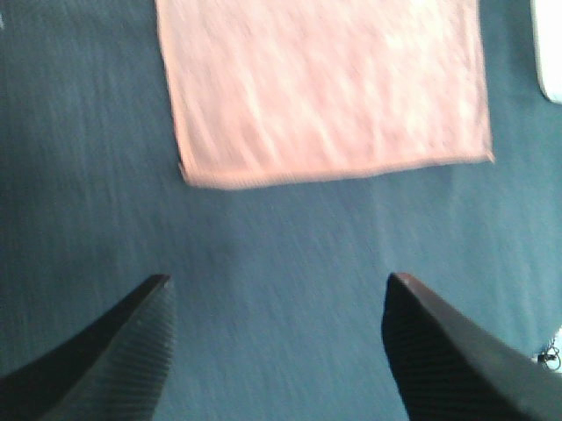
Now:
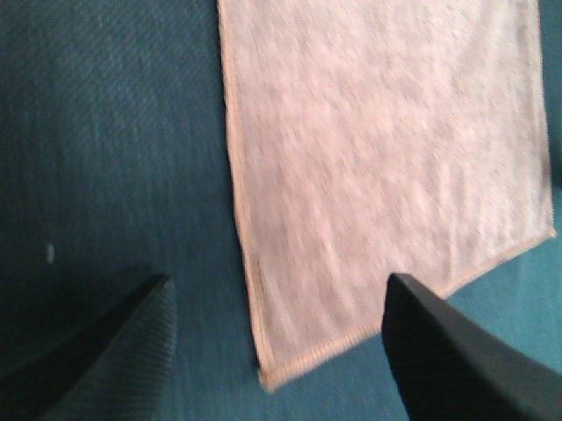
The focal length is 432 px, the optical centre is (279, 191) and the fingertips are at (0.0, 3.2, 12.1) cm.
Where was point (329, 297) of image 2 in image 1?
[250, 134]
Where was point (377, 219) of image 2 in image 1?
[299, 87]
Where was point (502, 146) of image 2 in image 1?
[432, 61]
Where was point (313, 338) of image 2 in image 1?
[234, 162]
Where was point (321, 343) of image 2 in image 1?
[242, 167]
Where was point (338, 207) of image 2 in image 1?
[260, 64]
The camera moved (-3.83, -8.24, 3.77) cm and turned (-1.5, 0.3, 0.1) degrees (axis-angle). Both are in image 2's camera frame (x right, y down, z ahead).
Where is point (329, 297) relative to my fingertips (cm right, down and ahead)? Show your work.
Same point in image 1: (250, 134)
Lens distortion: small
Without the rotation = (250, 134) rotated by (1.5, -0.3, -0.1) degrees = (248, 122)
Disparity in y = 122 - 297 = -175 px
Pixels from centre = 122 - 191 = -69 px
Depth = (focal length · move down - pixels from centre · move ahead) / disparity = (432 · (-8.24) - (-69) · 3.77) / (-175) = (-3559.68 - (-260.13)) / (-175) = -3299.55 / (-175) = 18.9 cm
Right of the camera = (x - centre x) · depth / focal length = (329 - 279) · 18.9 / 432 = 2.2 cm
Down from the camera = (y - centre y) · depth / focal length = (297 - 191) · 18.9 / 432 = 4.6 cm
From the fingertips = (right, down, depth) - fingertips = (2.2, 4.6, 18.9) - (0.0, 3.2, 12.1) = (2.2, 1.4, 6.8) cm
Is that point where the fingertips would close? no
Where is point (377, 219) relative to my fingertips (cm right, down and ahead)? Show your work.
Same point in image 1: (299, 87)
Lens distortion: small
Without the rotation = (299, 87) rotated by (1.5, -0.3, -0.1) degrees = (297, 75)
Disparity in y = 75 - 219 = -144 px
Pixels from centre = 75 - 191 = -116 px
Depth = (focal length · move down - pixels from centre · move ahead) / disparity = (432 · (-8.24) - (-116) · 3.77) / (-144) = (-3559.68 - (-437.32)) / (-144) = -3122.36 / (-144) = 21.7 cm
Right of the camera = (x - centre x) · depth / focal length = (377 - 279) · 21.7 / 432 = 4.9 cm
Down from the camera = (y - centre y) · depth / focal length = (219 - 191) · 21.7 / 432 = 1.4 cm
From the fingertips = (right, down, depth) - fingertips = (4.9, 1.4, 21.7) - (0.0, 3.2, 12.1) = (4.9, -1.8, 9.6) cm
Is that point where the fingertips would close? no
